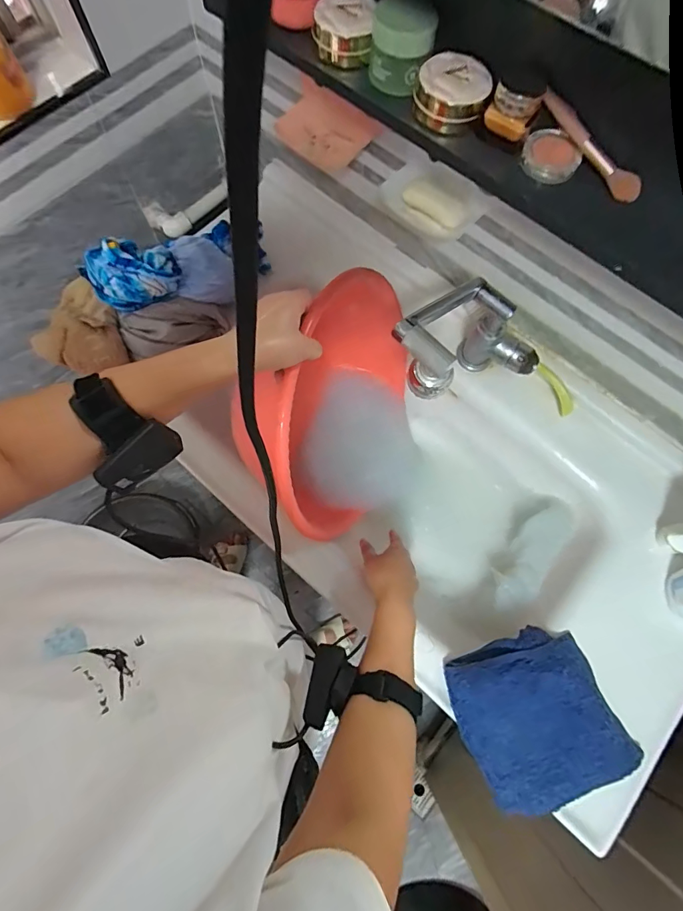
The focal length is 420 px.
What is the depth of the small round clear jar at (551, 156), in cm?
41.3
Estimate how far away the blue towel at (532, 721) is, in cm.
51.1
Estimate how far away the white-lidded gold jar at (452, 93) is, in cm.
42.1
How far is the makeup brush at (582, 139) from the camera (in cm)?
40.3
